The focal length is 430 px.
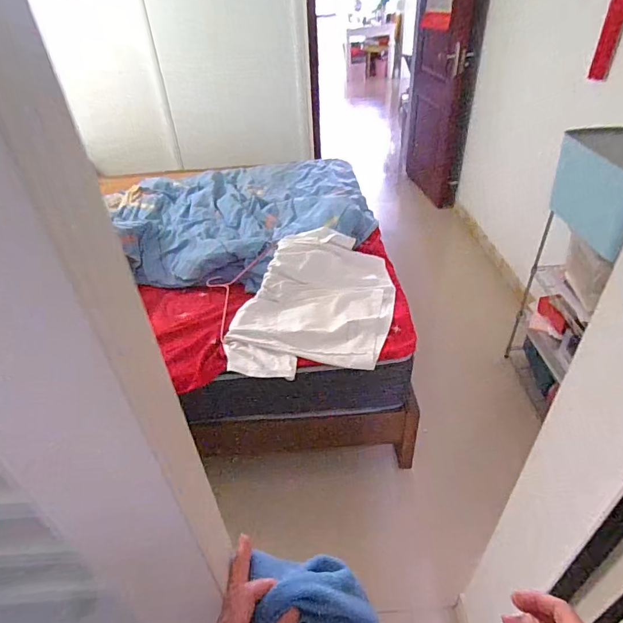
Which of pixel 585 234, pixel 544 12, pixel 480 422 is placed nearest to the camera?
pixel 585 234

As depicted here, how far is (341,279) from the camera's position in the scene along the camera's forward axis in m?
1.417

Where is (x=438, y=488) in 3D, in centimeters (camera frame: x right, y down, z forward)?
(43.3, 60.2, 146.3)

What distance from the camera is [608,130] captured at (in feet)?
3.863

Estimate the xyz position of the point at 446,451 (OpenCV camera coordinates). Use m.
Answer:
(0.753, 0.787, 2.403)

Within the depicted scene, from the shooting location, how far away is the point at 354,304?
4.373 feet

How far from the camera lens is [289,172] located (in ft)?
7.575

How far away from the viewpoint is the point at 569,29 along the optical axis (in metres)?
1.760

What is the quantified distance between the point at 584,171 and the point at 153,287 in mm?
1394

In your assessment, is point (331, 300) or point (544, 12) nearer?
point (331, 300)

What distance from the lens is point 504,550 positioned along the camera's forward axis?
2.588 feet

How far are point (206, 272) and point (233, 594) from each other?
3.927 ft

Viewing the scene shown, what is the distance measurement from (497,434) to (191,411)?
1715 mm

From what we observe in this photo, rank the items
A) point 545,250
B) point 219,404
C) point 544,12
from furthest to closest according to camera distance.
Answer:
point 544,12 > point 545,250 > point 219,404

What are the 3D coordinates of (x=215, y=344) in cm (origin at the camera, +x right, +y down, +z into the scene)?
(-29.1, 10.1, 130.0)

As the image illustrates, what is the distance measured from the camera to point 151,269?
1.614 metres

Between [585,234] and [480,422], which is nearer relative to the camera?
[585,234]

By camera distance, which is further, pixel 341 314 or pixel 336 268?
pixel 336 268

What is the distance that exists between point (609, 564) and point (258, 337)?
94.3 centimetres

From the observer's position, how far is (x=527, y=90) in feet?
6.863

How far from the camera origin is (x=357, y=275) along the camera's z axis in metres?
1.439

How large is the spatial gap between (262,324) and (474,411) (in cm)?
159.2
